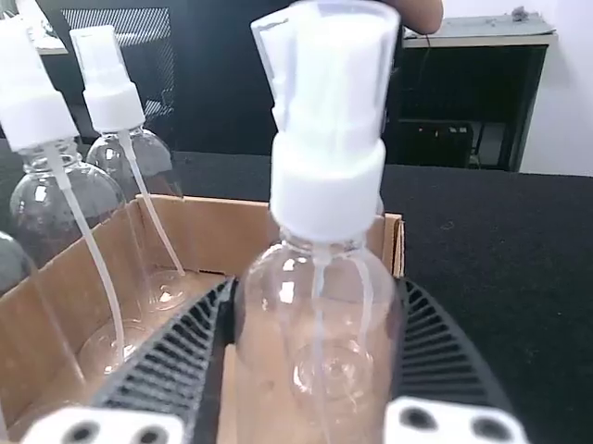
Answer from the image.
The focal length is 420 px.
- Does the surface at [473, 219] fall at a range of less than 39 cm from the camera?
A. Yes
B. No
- A
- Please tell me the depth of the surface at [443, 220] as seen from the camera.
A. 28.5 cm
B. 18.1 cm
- A
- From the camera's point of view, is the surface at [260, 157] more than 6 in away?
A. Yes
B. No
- A
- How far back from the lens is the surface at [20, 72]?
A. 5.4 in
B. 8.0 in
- A
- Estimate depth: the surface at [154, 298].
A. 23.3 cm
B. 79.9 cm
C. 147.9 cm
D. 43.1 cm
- A
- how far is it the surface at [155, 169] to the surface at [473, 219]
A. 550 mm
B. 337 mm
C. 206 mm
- C
